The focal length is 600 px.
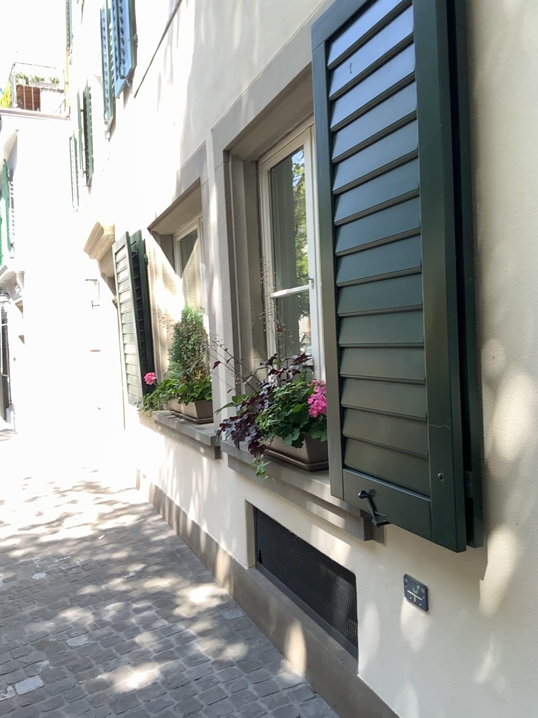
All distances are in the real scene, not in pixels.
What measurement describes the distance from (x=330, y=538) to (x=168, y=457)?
9.19 ft

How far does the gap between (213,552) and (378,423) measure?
92.5 inches

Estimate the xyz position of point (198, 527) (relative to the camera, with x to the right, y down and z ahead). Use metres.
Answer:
(-0.47, 1.12, 3.93)

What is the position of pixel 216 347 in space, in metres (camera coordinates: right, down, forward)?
(-0.30, -0.05, 3.35)

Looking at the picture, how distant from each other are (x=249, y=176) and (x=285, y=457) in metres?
1.59

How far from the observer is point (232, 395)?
113 inches

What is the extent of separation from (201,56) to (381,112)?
212 centimetres

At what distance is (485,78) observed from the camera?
1.41m

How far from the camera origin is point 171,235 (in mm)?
4762

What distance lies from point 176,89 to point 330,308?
2695 mm

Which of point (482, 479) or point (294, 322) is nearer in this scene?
point (482, 479)

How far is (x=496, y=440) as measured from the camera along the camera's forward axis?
142 cm

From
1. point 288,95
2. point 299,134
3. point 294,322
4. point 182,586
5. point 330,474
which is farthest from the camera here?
point 182,586

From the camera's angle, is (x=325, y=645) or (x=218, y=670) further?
(x=218, y=670)

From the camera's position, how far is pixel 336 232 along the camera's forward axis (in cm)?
186

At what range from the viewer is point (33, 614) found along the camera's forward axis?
10.9ft

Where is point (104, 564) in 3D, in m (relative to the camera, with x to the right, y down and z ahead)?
(-1.11, 1.38, 4.00)

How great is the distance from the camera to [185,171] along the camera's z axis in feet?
12.1

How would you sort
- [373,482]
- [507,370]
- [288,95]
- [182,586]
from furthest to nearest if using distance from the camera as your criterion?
[182,586], [288,95], [373,482], [507,370]

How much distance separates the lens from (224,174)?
10.3 ft

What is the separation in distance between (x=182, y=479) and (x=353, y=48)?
3.26 metres

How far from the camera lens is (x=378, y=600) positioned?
1.96 metres

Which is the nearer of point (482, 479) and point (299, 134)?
point (482, 479)
